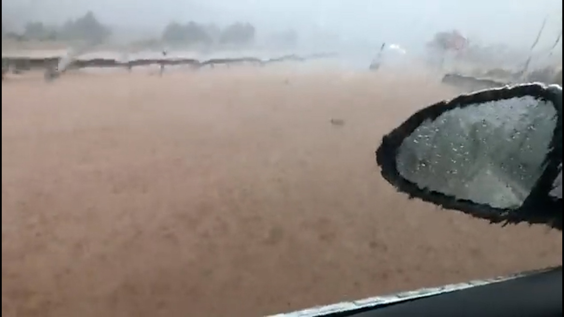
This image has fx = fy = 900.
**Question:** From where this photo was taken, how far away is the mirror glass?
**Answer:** 93.8 centimetres

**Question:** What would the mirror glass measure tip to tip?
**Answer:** 16.5 centimetres

